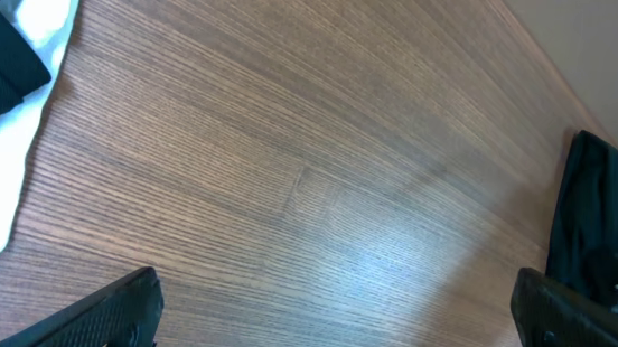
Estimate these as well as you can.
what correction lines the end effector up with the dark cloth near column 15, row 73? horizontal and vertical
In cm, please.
14.3 cm to the left and 3.6 cm up should do it.

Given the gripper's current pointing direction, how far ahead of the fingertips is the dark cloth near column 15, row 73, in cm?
Around 8.8 cm forward.

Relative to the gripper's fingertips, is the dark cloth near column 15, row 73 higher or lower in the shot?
The dark cloth near column 15, row 73 is higher in the shot.

